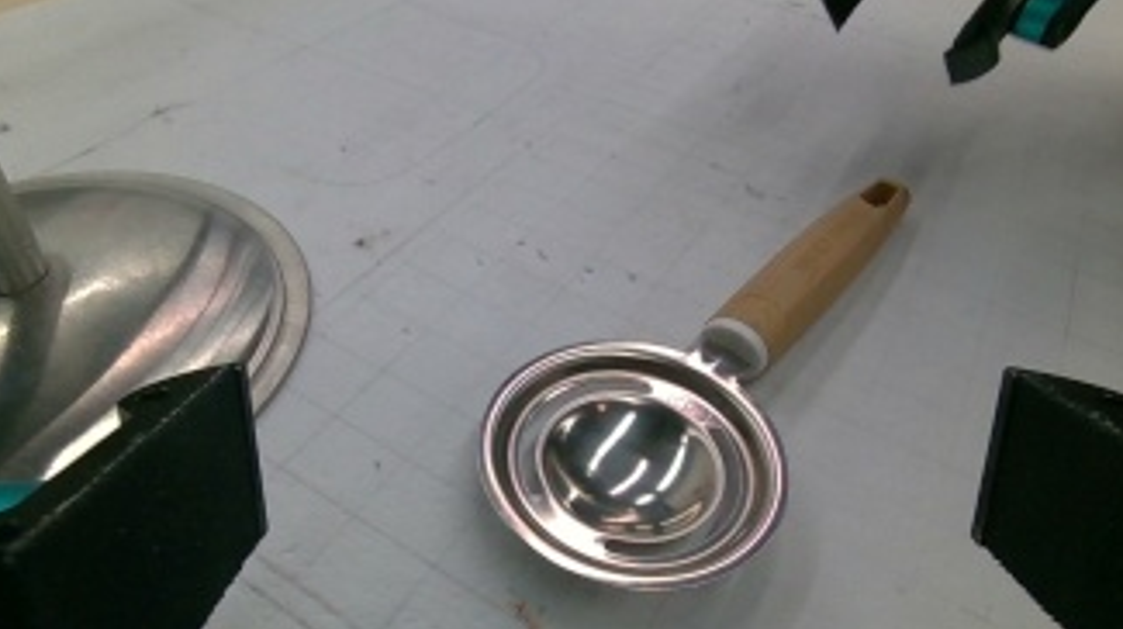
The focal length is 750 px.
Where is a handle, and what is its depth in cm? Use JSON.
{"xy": [782, 298], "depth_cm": 21.1}
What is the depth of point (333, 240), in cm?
24.5
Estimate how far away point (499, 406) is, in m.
0.185
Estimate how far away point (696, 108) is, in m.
0.328
